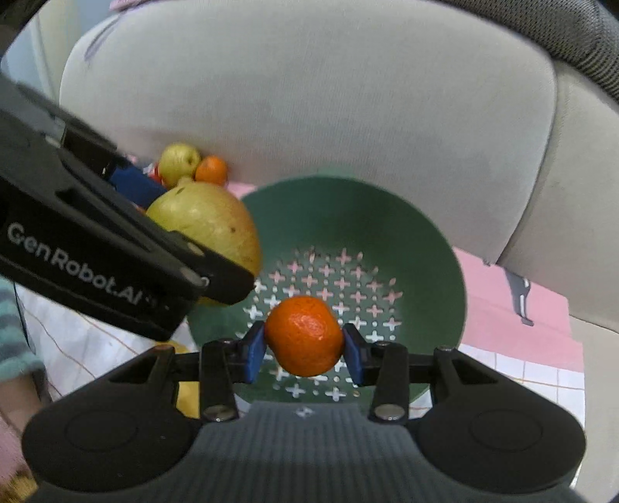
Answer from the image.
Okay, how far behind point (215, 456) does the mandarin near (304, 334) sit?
8.1 cm
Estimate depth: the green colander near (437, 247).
21.6 cm
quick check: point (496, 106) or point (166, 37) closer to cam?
point (496, 106)
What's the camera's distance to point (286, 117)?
30.7 cm
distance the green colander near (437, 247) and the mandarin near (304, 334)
14.8 cm
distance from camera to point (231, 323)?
22.4 cm
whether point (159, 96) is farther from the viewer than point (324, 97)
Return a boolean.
true
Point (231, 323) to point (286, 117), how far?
23.5 cm
